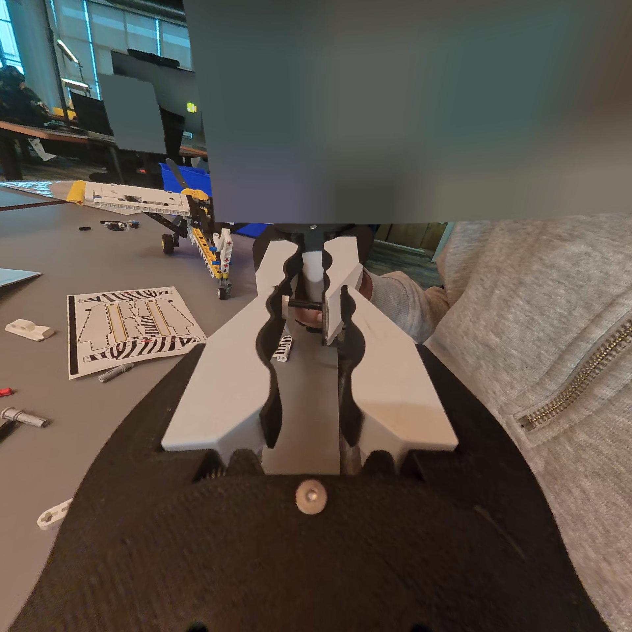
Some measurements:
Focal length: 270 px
Which of the spot at 360,581 and the spot at 454,245 is the camera farther from?

the spot at 454,245

From the viewpoint of this shot, is the spot at 461,459 under 4cm away?

no

The spot at 12,430 and the spot at 80,76: how much farther off is the second one?

about 454.9cm

Depth-wise, the spot at 340,406 or the spot at 100,486: which comes first?

the spot at 100,486

